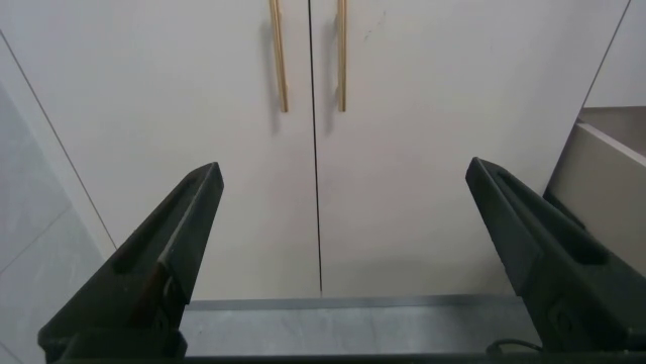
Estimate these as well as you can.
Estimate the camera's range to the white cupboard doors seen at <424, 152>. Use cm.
49.7 cm.
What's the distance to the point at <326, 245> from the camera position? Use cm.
61.5 cm.
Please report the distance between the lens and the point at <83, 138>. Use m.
0.469 m.
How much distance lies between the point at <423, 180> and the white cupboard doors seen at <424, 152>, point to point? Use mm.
54 mm.
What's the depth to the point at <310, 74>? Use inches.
16.7 in.
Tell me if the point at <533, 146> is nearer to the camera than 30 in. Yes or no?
Yes.
